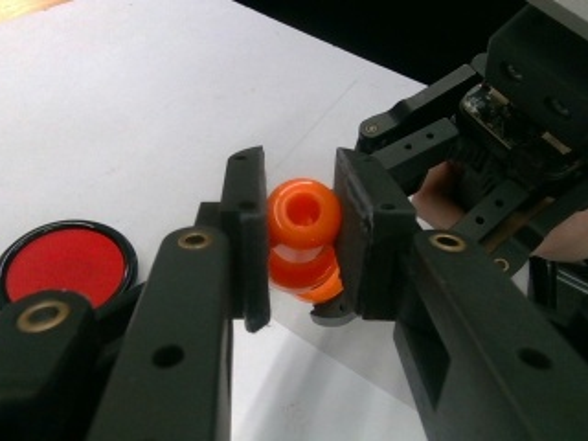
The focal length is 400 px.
(1) How much extra distance from the camera does the spot at <508, 237> have compared with the orange stamp @ <304, 215>? Round it.
Solution: 0.04 meters
(2) Estimate how far from the lens the spot at <368, 162> is. Round it.
Solution: 0.10 meters
(3) In this image, which is closer: the spot at <65, 237> or the spot at <135, 26>?
Solution: the spot at <65, 237>
(4) What's the range from the camera to the spot at <565, 138>? Round it.
Solution: 0.14 meters
(5) How far is the spot at <441, 421> from me, looking through this camera? Round it.
Solution: 0.07 meters
(6) Could you check if the spot at <133, 164> is closer to the camera than 0.4 meters?
Solution: yes
(7) Give an estimate of the distance between the spot at <508, 237> and the orange stamp @ <304, 215>. Round it.
Solution: 0.08 meters
